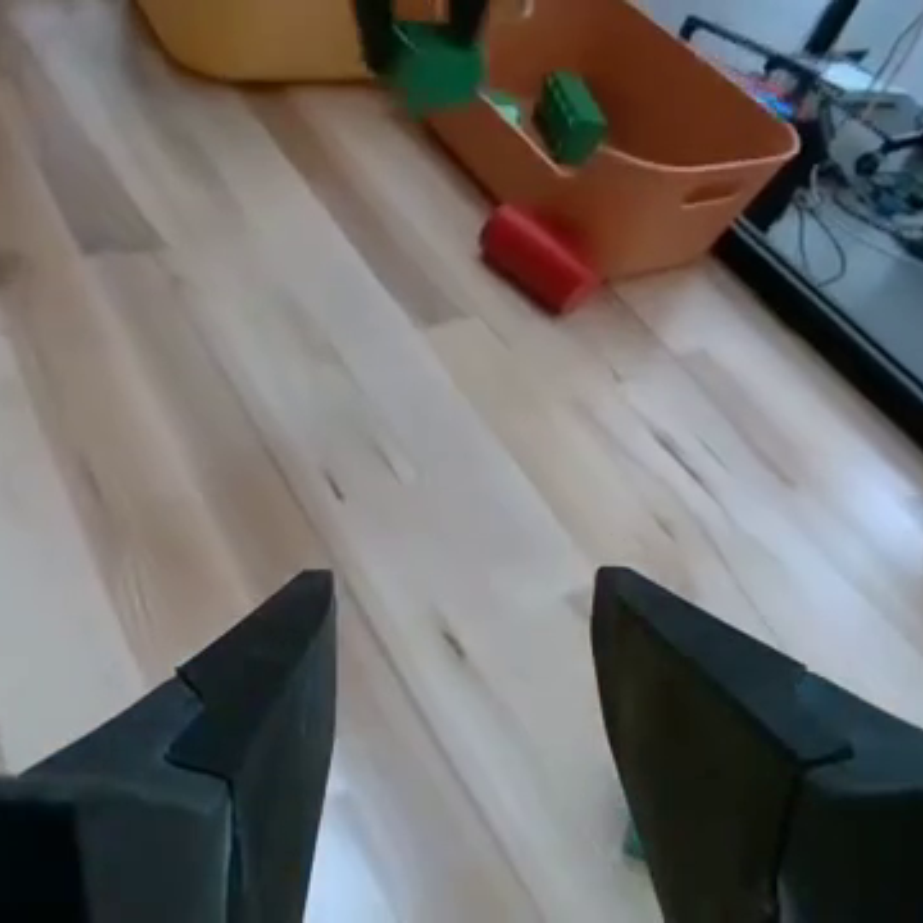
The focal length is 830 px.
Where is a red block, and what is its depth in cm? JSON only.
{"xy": [529, 255], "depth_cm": 42.6}
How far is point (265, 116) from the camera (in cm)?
49.0
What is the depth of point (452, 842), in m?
0.250
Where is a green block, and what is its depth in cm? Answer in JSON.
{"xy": [437, 73], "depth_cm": 30.0}
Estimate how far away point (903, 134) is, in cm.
290.8
